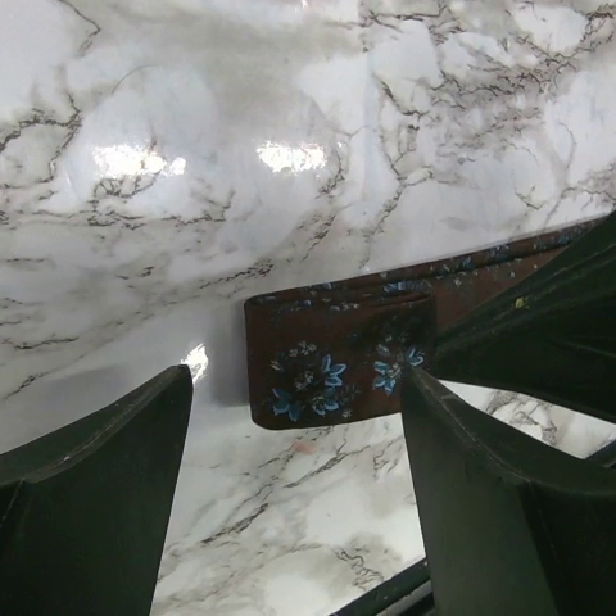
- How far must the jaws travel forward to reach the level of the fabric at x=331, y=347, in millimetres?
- Something like 20 millimetres.
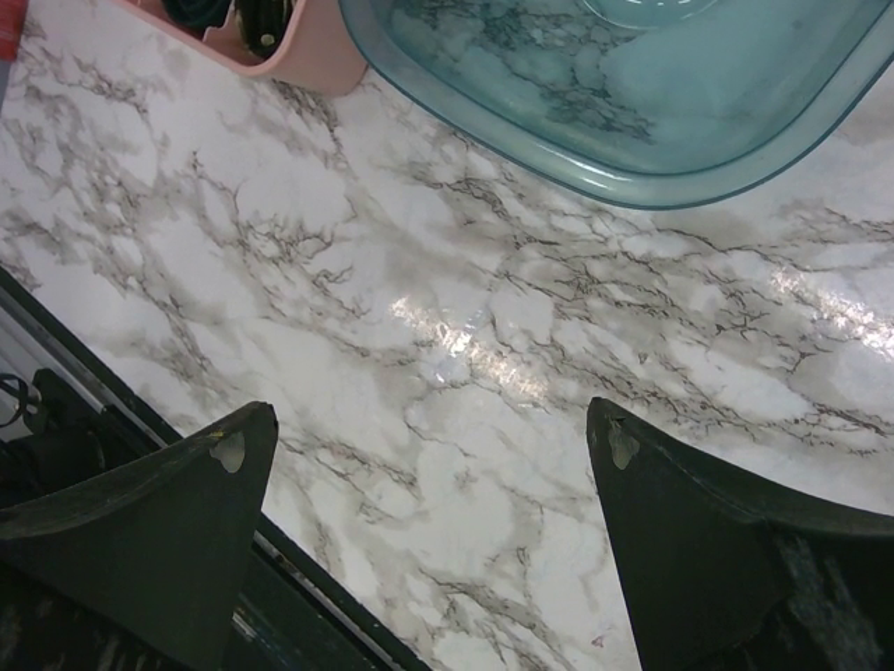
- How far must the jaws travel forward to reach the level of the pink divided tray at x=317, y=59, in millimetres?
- Something like 241 millimetres.
